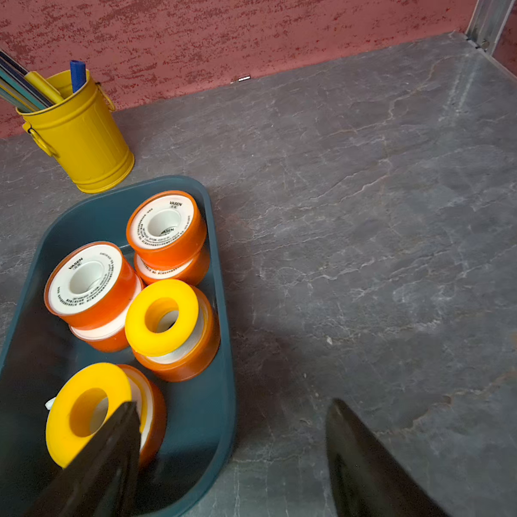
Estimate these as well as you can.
- Work out how far the gripper fingertips are from the yellow roll near (94, 393).
[A] 14.4 centimeters [B] 28.2 centimeters
- A
- Robot, is the orange sealing-tape roll near (166, 225) under 14 centimeters from your finger tips?
[A] No [B] Yes
- A
